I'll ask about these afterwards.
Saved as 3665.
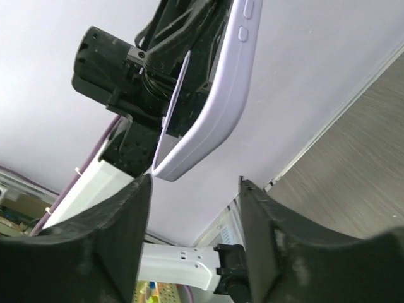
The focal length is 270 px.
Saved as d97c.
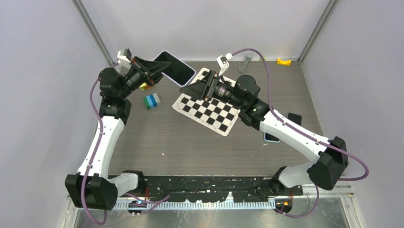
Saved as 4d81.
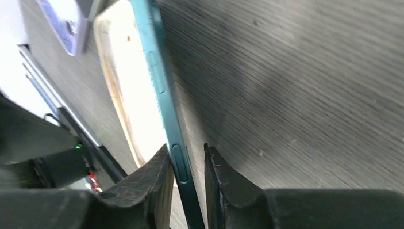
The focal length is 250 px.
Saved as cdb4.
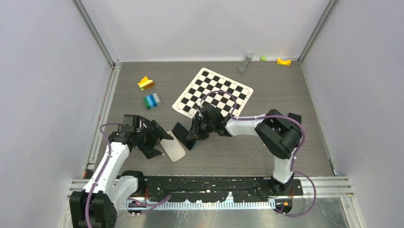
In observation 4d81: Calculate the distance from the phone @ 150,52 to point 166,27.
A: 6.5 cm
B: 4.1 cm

A: 6.5 cm

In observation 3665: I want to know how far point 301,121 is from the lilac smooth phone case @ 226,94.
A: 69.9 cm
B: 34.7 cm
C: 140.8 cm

A: 69.9 cm

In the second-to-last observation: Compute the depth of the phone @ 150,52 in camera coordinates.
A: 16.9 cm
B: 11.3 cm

B: 11.3 cm

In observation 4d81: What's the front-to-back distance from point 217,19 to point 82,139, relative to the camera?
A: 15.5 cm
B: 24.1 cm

B: 24.1 cm

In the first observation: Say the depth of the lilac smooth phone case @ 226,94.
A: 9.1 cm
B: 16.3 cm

A: 9.1 cm

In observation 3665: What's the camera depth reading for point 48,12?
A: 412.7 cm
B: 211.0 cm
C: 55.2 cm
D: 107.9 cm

C: 55.2 cm

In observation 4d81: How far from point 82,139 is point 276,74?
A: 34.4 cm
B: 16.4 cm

A: 34.4 cm

